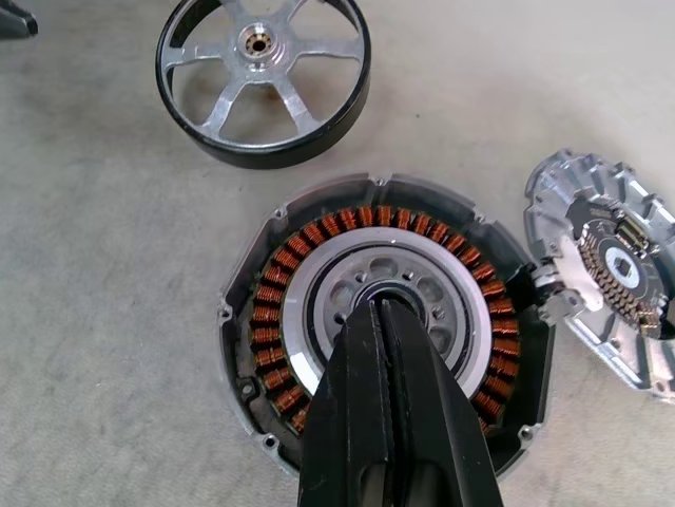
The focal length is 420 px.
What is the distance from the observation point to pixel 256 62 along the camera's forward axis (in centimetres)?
15.0

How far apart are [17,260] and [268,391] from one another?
0.100 meters

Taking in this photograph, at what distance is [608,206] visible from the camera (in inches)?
6.05

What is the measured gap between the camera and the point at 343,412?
2.51 inches

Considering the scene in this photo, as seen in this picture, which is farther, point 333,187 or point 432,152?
point 432,152

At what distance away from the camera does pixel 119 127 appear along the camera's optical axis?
0.164 m

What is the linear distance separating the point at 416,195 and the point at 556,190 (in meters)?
0.048

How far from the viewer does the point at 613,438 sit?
5.13 inches

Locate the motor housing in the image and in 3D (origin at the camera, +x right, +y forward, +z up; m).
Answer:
[449,287], at (0.033, 0.118, -0.010)

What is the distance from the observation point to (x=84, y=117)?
0.165 metres

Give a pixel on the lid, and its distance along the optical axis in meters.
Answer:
(611,263), 0.139 meters

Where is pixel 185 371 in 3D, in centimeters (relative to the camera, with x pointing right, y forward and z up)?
(-4.5, 12.6, -3.6)

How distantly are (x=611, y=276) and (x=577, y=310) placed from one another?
1.29 inches

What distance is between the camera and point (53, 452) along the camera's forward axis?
115 millimetres

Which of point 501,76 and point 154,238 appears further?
point 501,76

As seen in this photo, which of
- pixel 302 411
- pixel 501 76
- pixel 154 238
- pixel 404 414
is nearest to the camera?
pixel 404 414

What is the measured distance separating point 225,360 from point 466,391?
62mm

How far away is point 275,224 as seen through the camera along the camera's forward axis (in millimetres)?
124

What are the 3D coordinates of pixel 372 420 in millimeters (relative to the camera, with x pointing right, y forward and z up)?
(6, 62, -25)
